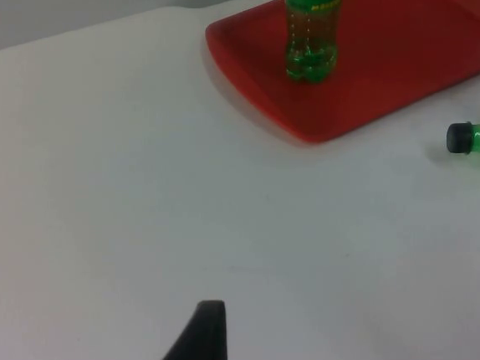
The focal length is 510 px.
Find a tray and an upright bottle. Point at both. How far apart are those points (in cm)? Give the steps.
Tray: pixel (402, 75), depth ≈ 61.1 cm
Upright bottle: pixel (311, 33), depth ≈ 56.1 cm
Gap across the image ≈ 12.0 cm
Depth gap = 61.1 - 56.1 = 5.0 cm
Straight-line distance = √(gap across the image² + depth gap²) = √(12.0² + 5.0²) = 13.0 cm
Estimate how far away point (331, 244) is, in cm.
47.0
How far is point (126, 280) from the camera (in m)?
0.456
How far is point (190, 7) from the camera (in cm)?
75.5
